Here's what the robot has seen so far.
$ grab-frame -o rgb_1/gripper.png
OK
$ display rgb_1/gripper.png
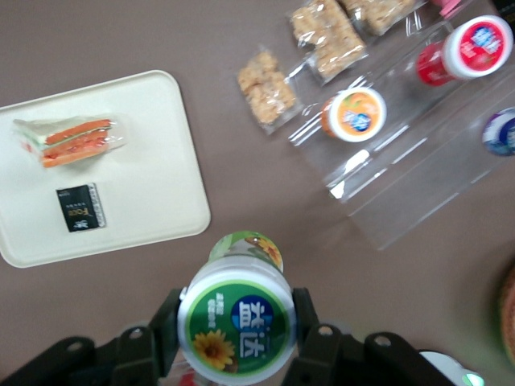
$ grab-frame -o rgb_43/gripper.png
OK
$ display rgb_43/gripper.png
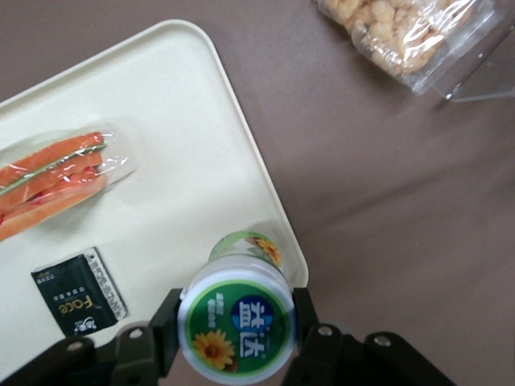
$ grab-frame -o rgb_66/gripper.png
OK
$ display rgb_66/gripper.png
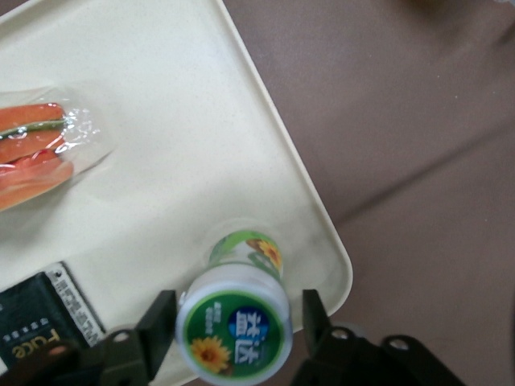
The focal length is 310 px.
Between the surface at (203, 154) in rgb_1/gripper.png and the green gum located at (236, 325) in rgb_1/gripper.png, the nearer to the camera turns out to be the green gum located at (236, 325) in rgb_1/gripper.png.
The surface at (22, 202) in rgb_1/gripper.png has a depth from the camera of 523 mm.
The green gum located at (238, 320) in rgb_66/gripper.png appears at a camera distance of 134 mm.
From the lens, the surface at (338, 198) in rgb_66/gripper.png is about 215 mm away.
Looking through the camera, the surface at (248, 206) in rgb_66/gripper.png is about 214 mm away.
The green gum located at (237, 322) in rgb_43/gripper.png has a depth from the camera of 134 mm.
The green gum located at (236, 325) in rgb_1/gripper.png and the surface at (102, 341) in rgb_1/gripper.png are 562 mm apart.
